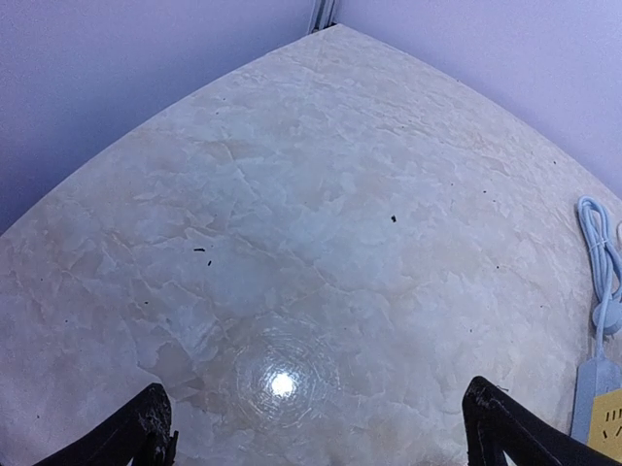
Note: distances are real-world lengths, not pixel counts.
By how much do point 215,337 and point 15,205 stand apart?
243 mm

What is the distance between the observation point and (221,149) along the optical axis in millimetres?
296

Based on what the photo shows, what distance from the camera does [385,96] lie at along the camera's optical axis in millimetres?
409

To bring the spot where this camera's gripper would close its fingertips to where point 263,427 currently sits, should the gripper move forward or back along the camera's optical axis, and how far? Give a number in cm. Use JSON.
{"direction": "forward", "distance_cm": 8.2}

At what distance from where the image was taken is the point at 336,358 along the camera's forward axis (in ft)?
0.69

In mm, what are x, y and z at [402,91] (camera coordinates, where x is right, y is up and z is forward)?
(123, 192, 429)

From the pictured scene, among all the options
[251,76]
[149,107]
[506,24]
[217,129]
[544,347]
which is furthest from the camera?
[506,24]

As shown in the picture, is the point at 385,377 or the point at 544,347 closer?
the point at 385,377

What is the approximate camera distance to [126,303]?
0.658 ft

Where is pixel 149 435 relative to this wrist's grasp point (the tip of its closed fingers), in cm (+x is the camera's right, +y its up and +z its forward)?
(-4.8, -0.8, -1.5)

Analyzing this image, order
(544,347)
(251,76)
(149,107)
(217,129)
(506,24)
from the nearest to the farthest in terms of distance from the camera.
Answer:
(544,347) < (217,129) < (149,107) < (251,76) < (506,24)

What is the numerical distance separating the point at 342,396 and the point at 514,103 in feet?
1.80

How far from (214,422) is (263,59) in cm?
40.9

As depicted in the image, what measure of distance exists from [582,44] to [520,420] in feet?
1.89

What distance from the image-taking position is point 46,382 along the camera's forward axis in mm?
156

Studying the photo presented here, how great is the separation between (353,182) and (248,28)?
293 millimetres

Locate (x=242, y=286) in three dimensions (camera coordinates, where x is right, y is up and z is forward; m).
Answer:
(-0.047, -0.036, 0.226)

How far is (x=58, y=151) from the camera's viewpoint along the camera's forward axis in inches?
10.55

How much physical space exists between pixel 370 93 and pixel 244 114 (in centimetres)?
17.0

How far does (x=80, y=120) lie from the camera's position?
0.898ft

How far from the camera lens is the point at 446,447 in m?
0.19

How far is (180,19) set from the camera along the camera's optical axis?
1.005ft

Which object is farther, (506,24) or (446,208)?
(506,24)

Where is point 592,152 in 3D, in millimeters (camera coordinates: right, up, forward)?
(495, 142, 454)

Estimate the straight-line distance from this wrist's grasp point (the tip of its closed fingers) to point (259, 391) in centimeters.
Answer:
10.9

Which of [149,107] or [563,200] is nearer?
[149,107]

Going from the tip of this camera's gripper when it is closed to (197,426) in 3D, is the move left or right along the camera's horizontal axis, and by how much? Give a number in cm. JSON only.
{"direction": "left", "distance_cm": 6.7}
